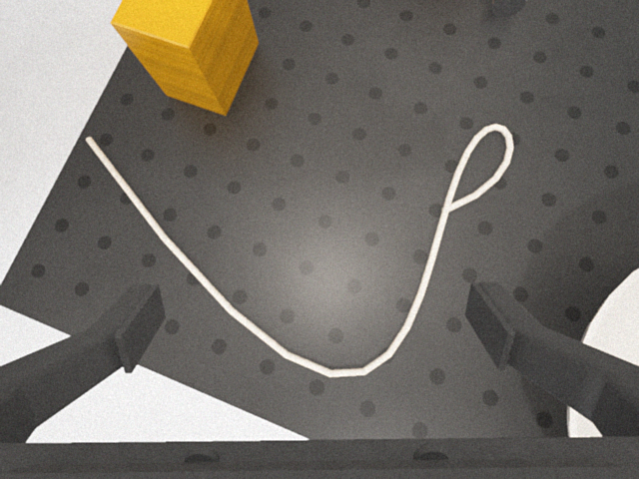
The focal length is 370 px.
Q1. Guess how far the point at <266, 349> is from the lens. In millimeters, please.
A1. 203 millimeters

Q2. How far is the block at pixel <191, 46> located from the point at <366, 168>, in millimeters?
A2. 111 millimeters

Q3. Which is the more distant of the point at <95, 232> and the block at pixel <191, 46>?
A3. The point at <95, 232>

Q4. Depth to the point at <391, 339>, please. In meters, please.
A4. 0.202 meters

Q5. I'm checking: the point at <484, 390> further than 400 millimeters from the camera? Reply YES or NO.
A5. NO

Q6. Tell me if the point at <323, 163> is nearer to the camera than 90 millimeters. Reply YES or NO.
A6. NO

